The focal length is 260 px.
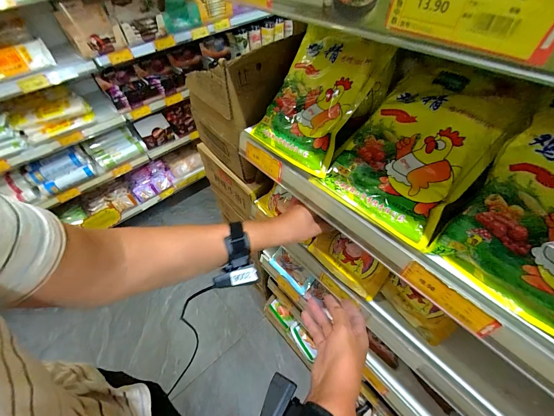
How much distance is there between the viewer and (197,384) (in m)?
1.052

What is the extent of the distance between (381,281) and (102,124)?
4.542ft

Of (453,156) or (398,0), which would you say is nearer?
(398,0)

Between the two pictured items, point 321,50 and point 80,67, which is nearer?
point 321,50

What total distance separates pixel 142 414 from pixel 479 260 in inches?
17.82

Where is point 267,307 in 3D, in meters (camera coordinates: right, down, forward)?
(-0.040, 0.425, 1.091)

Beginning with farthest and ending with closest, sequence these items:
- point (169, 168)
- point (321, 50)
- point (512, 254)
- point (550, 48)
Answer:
point (169, 168)
point (321, 50)
point (512, 254)
point (550, 48)

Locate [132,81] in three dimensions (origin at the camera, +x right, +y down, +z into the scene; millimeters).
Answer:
(-742, -650, 1315)

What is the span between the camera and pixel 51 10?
1085 mm

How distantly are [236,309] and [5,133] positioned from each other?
4.058 ft

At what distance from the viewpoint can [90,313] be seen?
105.7 centimetres

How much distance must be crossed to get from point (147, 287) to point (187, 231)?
0.090 meters

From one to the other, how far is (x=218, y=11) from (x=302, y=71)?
123.2cm

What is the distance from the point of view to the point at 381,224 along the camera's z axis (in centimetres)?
32.7

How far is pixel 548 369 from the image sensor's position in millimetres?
243

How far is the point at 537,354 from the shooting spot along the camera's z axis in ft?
0.804

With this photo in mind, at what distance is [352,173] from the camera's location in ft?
1.210

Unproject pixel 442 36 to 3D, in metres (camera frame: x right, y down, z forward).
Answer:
(0.108, -0.111, 0.167)

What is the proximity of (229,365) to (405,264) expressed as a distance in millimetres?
1068

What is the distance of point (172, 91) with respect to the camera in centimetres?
138.4

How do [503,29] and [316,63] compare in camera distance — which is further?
[316,63]

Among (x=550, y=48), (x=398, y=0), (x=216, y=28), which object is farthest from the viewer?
(x=216, y=28)

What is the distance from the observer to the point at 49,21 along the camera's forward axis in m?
1.113
